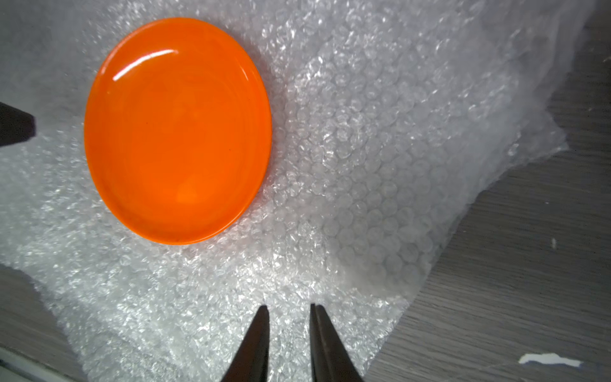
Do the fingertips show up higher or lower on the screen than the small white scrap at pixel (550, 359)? higher
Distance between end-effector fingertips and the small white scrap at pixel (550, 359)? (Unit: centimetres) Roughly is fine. 17 cm
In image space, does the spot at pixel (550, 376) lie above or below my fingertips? below
